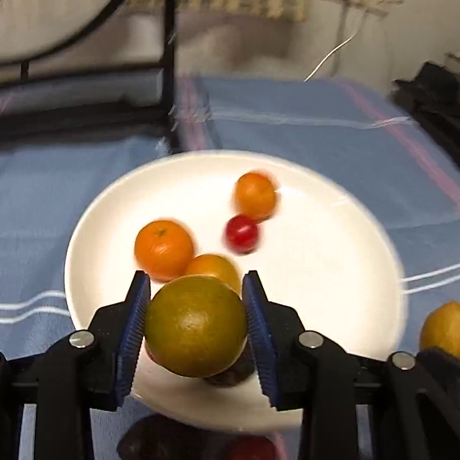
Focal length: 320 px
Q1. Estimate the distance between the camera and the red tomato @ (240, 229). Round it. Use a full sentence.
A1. The camera sees the red tomato @ (240, 229) at a depth of 10 inches.

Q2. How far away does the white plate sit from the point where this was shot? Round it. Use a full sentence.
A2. The estimated depth of the white plate from the camera is 10 inches.

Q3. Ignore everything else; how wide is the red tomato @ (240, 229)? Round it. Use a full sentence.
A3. For the red tomato @ (240, 229), the width is 1 inch.

